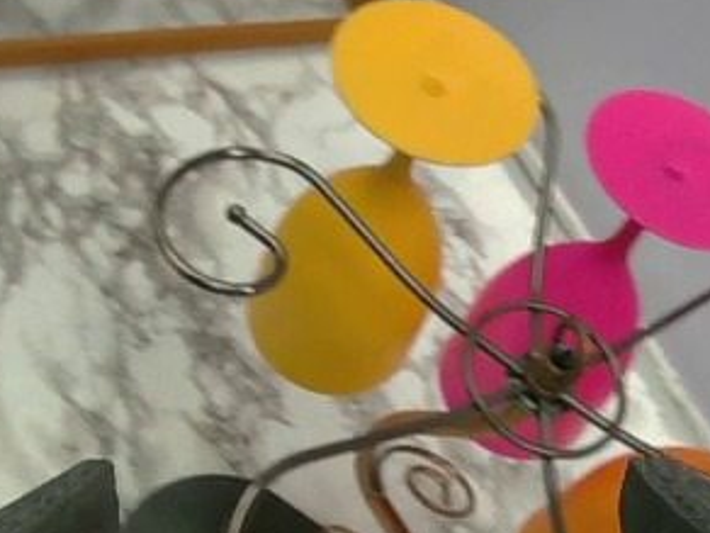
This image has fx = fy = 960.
- Let me know the depth of the point at 241,305.
[A] 664 mm
[B] 1391 mm
[C] 2914 mm
[D] 317 mm
- A
- how far past the point at 421,203 is the point at 115,295, depth-wise
[A] 437 mm
[B] 245 mm
[C] 781 mm
- B
- How far from the camera would you say the point at 263,453 is?
[A] 605 mm
[B] 335 mm
- A
- Please determine how far apart the point at 241,305 and the point at 421,203 are.
[A] 159 mm
[B] 295 mm
- B
- how far away is the point at 15,105 from the camera in this shot
[A] 701 mm
[B] 324 mm
- A
- What's the z-distance of the point at 380,62 from the camera?
[A] 569 mm
[B] 335 mm
[C] 967 mm
[D] 1643 mm
- B
- From this vantage point, how far off is the point at 504,358?
[A] 189 mm
[B] 302 mm
- B
